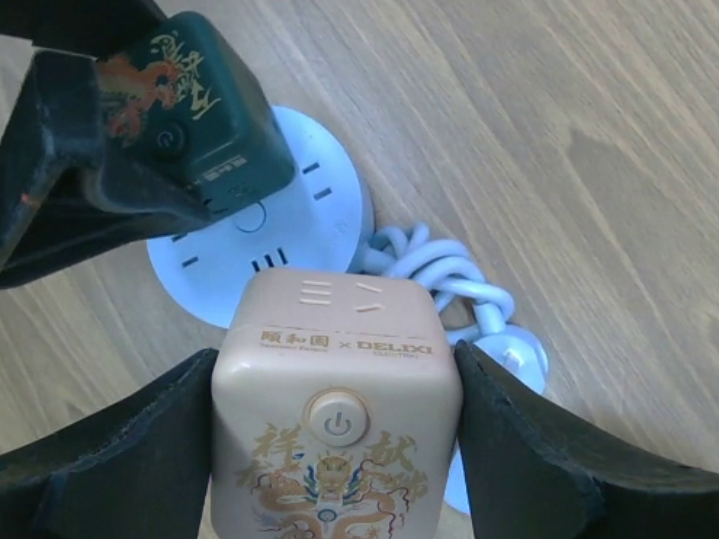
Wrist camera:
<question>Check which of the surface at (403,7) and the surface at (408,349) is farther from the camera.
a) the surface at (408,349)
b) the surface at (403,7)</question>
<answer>b)</answer>
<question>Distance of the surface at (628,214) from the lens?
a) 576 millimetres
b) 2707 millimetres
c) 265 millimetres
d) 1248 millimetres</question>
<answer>c)</answer>
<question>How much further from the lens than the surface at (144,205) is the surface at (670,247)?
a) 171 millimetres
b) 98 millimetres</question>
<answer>b)</answer>
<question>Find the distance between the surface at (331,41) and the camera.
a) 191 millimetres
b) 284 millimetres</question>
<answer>b)</answer>
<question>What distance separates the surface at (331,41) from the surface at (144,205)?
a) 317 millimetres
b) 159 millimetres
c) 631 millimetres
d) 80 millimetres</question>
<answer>b)</answer>
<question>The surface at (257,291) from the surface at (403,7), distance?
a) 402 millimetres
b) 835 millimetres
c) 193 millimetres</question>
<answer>c)</answer>
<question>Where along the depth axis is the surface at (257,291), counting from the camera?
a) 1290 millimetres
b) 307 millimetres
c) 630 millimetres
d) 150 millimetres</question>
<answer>d)</answer>
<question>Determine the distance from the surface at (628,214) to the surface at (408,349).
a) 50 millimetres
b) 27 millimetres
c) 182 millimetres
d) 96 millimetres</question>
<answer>c)</answer>
